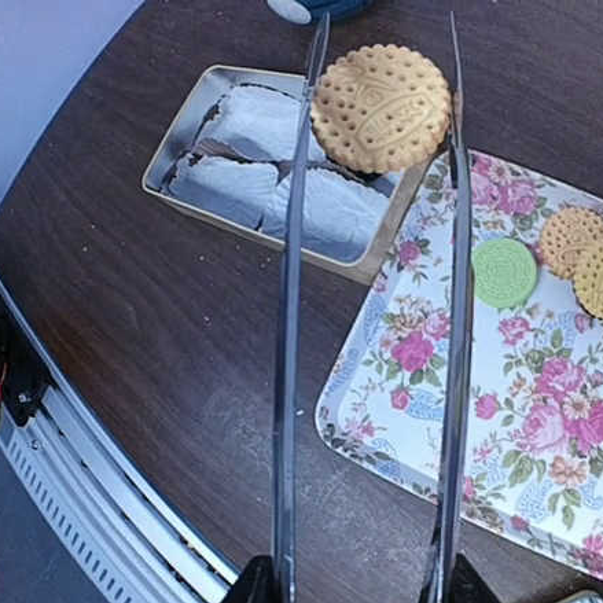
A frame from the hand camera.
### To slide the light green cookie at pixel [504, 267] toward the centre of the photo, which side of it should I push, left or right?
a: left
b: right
b

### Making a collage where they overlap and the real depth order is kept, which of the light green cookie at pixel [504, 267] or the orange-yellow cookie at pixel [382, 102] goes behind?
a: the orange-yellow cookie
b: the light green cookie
b

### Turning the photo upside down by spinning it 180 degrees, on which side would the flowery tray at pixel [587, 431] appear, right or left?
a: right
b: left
b

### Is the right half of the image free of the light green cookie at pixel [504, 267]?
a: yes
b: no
b

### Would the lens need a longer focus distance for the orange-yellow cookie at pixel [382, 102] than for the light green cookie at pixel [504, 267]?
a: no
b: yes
a

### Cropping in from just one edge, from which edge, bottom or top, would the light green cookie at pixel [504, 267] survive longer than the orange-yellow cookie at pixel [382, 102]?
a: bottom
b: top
b

